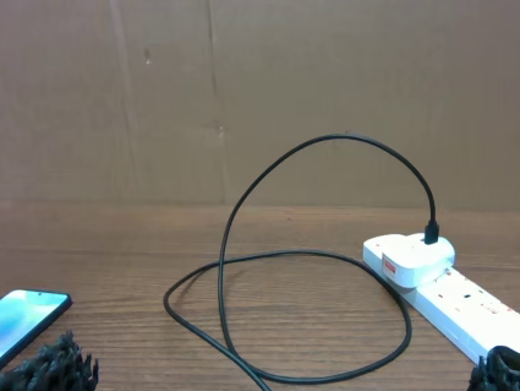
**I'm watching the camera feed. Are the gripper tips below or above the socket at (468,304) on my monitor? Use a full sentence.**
In the image, the gripper tips are below the socket at (468,304).

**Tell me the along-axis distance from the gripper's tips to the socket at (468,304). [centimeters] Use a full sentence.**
In the pointing direction, the distance still to close between the jaws and the socket at (468,304) is 22.3cm.

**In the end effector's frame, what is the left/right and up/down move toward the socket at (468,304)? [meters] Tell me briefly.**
It's 0.157m to the right and 0.148m down.

